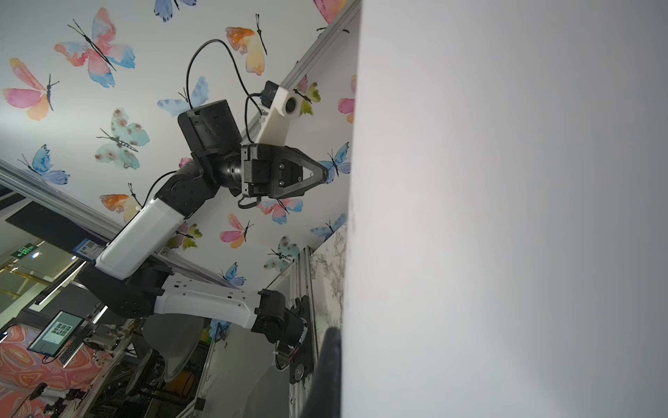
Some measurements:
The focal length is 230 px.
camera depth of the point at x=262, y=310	52.2 cm
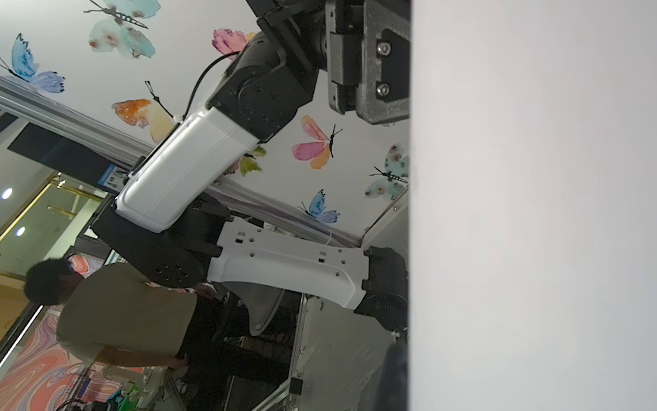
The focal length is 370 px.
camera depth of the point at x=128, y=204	39.2 cm
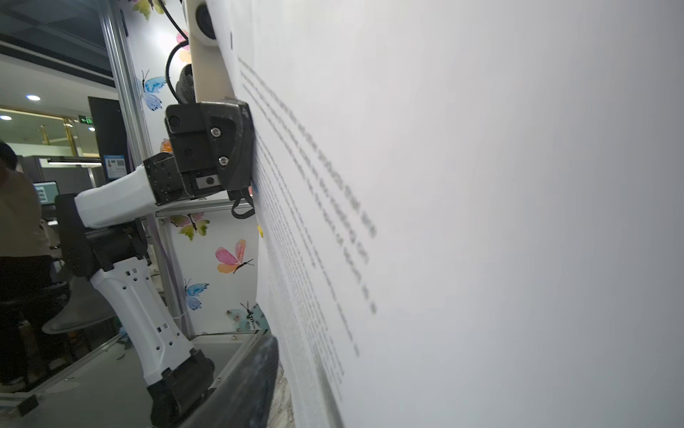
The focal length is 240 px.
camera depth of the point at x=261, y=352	8.0 cm
